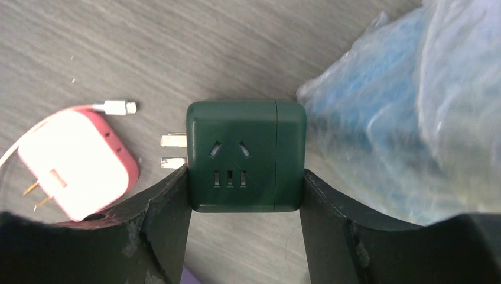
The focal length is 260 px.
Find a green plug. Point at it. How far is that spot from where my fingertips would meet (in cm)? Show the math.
Where the fingertips would meet: at (246, 171), depth ≈ 14.9 cm
Green plug: at (246, 134), depth ≈ 11.9 cm
Forward = object depth - fingertip depth = 11.9 - 14.9 = -3.0 cm
Right of the fingertips ≈ 0.0 cm
Down from the fingertips ≈ -2.1 cm
Distance = √(forward² + right² + down²) = √((-3.0)² + 0.0² + (-2.1)²) = 3.7 cm
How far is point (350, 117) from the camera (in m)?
0.118
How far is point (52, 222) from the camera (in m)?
0.191
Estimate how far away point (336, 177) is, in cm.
18.6
